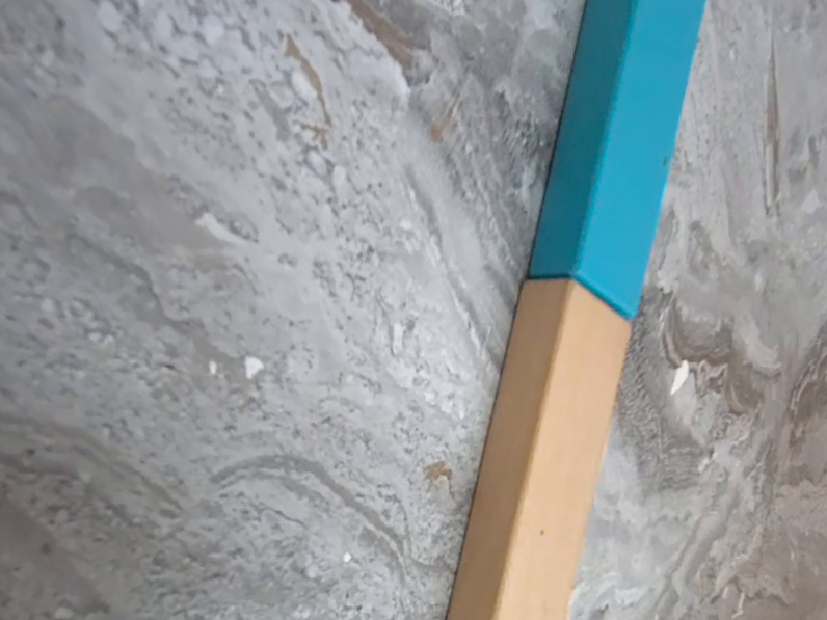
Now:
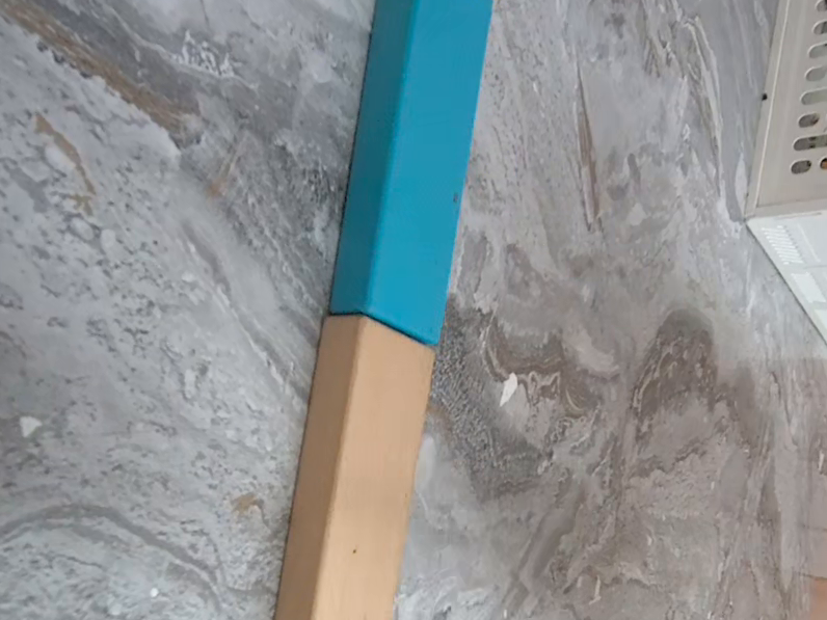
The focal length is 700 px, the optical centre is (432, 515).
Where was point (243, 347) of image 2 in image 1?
[448, 305]
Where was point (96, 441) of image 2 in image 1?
[309, 390]
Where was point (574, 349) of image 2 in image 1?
[742, 341]
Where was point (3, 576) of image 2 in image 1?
[217, 525]
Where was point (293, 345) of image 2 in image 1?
[492, 308]
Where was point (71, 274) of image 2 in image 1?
[303, 210]
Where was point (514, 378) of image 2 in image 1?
[686, 366]
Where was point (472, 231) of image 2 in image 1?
[664, 202]
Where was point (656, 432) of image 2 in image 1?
[808, 439]
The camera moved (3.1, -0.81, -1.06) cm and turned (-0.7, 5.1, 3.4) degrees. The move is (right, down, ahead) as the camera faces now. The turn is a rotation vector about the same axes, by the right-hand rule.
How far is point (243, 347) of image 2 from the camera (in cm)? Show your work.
Match in image 1: (448, 305)
Lens distortion: small, but non-square pixels can throw off triangulation
Estimated depth: about 16.2 cm
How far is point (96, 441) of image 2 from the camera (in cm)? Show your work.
Match in image 1: (309, 390)
Lens distortion: small
Corrected for the turn = (309, 390) rotated by (0.7, -5.1, -3.4) degrees = (236, 388)
Shift in x = 236 - 96 = 140 px
Pixels from centre = 236 - 432 = -196 px
Depth = (focal length * move right - pixels from centre * move ahead) / shift = (700 * 3.1 - (-196) * (-1.06)) / 140 = (2170 - 207.76) / 140 = 1962.24 / 140 = 14.0 cm
